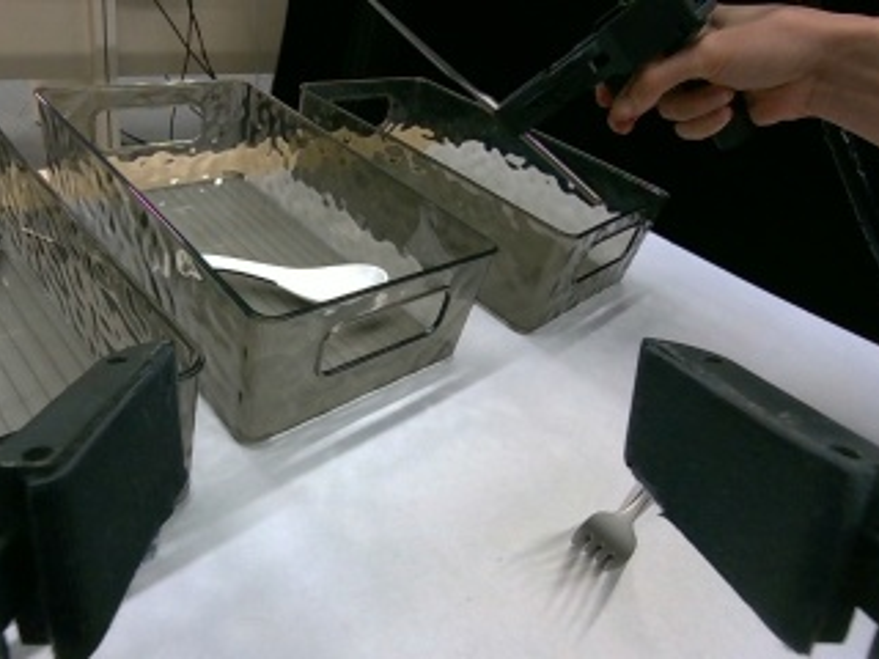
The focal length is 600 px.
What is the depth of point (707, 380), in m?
0.082
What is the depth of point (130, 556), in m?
0.076
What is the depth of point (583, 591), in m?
0.252
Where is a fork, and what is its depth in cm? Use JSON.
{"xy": [605, 539], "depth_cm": 26.6}
